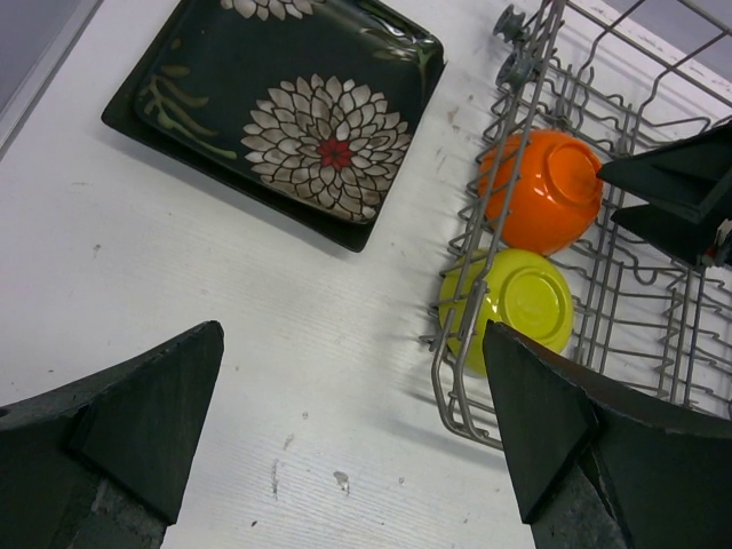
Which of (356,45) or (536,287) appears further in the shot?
(356,45)

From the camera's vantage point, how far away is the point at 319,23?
0.370 m

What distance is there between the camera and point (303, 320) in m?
0.347

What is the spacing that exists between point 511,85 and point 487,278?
15.4 cm

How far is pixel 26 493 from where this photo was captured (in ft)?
0.221

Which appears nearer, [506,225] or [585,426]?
[585,426]

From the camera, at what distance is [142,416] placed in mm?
99

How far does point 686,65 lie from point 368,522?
60.5 cm

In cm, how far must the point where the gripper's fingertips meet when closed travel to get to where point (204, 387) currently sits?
4.6

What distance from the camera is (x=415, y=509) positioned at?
1.141ft

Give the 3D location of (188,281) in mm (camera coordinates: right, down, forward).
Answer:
(-136, 3, 328)

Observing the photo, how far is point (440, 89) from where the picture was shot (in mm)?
419

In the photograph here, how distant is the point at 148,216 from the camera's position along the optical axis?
326mm

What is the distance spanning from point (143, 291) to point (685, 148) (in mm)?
394

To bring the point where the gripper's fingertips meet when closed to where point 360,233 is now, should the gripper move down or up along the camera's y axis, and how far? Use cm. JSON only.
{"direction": "up", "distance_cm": 5.8}

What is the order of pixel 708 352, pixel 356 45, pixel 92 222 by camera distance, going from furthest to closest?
pixel 708 352 > pixel 356 45 > pixel 92 222

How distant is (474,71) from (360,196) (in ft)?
0.643

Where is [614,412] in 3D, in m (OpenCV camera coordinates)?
(0.038, 0.021, 0.070)

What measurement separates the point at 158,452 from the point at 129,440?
0.048 ft

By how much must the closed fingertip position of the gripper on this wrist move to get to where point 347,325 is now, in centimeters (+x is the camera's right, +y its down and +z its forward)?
(-1.3, 1.3, 20.8)

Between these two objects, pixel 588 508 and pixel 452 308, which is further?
pixel 452 308

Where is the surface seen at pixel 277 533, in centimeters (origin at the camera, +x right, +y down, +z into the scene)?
(-6.9, 18.3, 31.7)

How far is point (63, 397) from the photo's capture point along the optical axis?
0.278 ft

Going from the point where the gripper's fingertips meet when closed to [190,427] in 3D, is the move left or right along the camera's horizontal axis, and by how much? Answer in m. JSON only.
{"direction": "left", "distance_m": 0.043}

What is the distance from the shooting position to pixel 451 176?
1.333ft

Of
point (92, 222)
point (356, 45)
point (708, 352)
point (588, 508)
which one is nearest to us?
point (588, 508)

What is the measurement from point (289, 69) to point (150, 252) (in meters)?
0.180
